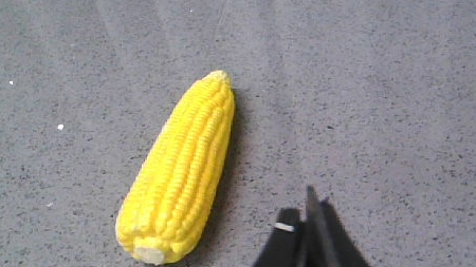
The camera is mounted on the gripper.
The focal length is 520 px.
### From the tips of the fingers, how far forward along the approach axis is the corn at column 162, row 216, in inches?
Approx. 6.3 inches.

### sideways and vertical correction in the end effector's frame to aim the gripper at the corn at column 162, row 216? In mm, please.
It's 82 millimeters left and 95 millimeters down.

